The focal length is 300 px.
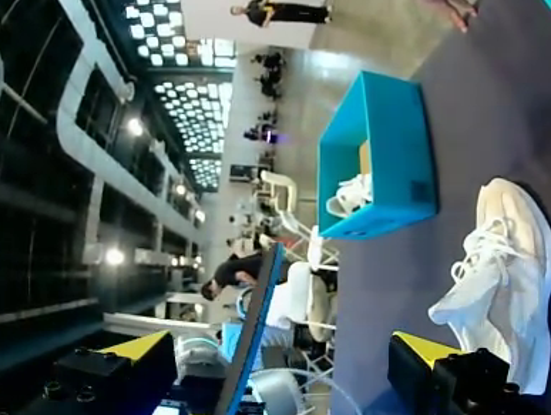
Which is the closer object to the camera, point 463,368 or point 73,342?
point 463,368

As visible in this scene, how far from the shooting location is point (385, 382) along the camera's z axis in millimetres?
598

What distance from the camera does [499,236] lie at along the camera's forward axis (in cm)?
26.7

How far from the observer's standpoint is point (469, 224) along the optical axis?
0.412 m

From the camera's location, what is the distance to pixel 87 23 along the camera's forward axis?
14.044ft

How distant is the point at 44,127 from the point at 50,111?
30.0 cm

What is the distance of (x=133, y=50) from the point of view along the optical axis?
20.005 ft

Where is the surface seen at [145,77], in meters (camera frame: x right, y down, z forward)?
(-3.453, -3.502, 6.955)

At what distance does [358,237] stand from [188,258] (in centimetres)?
716.2

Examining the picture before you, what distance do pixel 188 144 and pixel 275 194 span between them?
4964mm

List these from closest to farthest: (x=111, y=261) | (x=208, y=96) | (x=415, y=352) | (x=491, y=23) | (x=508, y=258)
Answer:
(x=415, y=352) → (x=508, y=258) → (x=491, y=23) → (x=111, y=261) → (x=208, y=96)

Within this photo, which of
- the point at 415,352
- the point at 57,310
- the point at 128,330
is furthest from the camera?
the point at 128,330

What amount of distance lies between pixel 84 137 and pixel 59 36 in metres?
2.282

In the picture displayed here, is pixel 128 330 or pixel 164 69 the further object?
pixel 164 69

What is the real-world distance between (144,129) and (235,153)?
100.70 inches

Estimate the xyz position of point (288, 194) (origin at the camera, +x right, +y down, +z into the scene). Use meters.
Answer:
(0.141, -0.142, 3.310)

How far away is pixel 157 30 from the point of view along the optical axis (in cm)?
562.4

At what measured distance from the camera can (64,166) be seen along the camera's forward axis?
4851 mm

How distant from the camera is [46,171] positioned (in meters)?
4.325

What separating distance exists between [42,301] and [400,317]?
620.6 cm

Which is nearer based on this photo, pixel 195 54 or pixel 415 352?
pixel 415 352

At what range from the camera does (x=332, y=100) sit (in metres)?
3.906

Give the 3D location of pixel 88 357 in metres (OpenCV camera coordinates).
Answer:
(-0.056, 0.043, 0.068)
